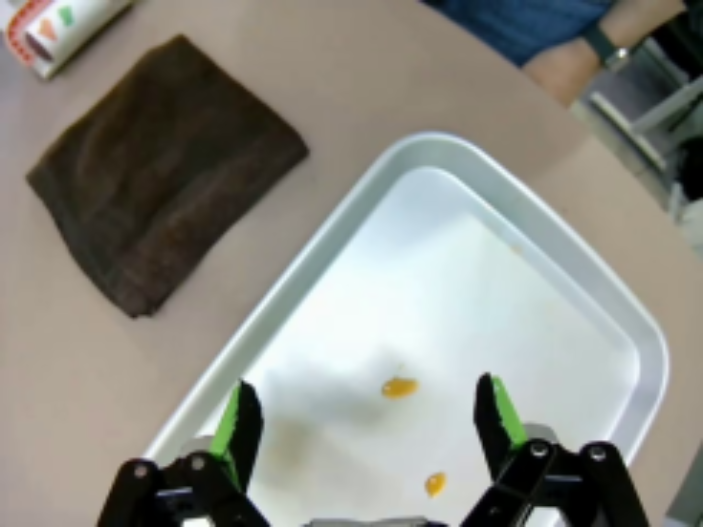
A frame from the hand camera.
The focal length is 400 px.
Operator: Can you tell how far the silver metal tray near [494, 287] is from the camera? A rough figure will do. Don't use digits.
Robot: Two hundred sixty-eight millimetres.
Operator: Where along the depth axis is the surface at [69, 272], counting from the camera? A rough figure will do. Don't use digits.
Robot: Two hundred thirty-two millimetres.
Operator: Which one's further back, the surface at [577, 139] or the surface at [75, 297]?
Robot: The surface at [577, 139].
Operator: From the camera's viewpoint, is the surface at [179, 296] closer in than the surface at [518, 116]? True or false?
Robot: True.
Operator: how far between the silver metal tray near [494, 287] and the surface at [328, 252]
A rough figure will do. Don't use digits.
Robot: One hundred eighteen millimetres.
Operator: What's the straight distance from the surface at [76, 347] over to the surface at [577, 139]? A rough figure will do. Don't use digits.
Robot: Four hundred thirty millimetres.
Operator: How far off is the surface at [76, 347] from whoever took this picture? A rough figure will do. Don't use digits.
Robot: Two hundred twenty-four millimetres.
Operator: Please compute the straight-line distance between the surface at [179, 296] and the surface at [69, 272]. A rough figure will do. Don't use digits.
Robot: Eighty-nine millimetres.
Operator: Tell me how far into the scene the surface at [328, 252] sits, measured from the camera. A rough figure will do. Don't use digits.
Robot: Two hundred forty-three millimetres.
